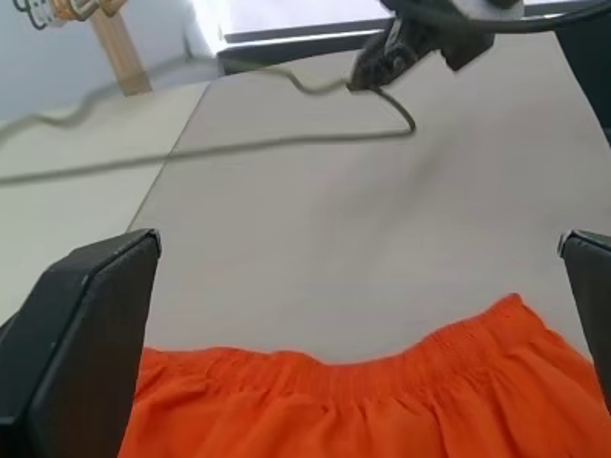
The spot at <238, 377> appears at a camera distance of 328 mm.
The spot at <568, 107> lies at roughly 491 mm from the camera.
The spot at <238, 377> and the spot at <119, 279> sit about 256 mm from each other.
